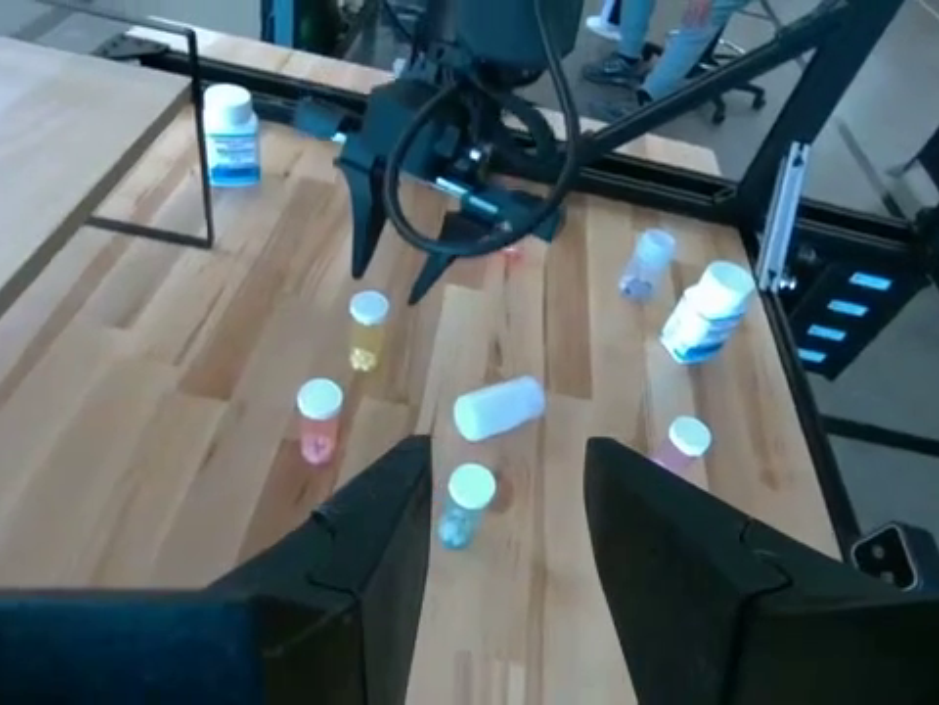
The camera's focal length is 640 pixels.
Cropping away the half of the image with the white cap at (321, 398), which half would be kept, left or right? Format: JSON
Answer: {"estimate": "right"}
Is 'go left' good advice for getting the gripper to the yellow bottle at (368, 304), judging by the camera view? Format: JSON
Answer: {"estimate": "yes"}
